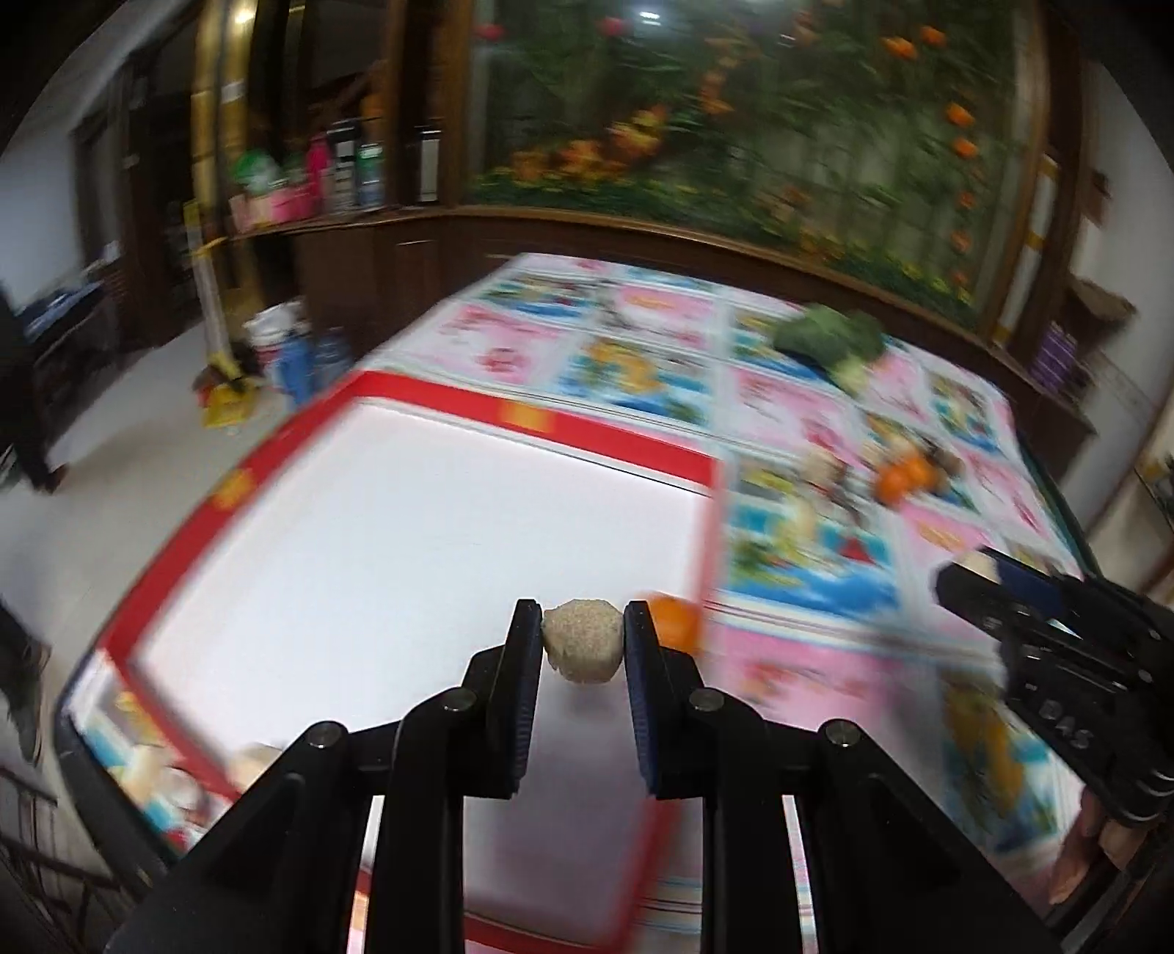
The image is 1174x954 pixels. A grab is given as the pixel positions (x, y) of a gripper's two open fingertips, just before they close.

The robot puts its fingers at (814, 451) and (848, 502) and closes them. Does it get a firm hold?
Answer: Yes

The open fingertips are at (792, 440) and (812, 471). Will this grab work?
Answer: No

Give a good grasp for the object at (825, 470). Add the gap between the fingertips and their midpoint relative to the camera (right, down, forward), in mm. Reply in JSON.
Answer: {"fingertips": [[787, 453], [853, 492]], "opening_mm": 57, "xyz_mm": [168, -17, 287]}

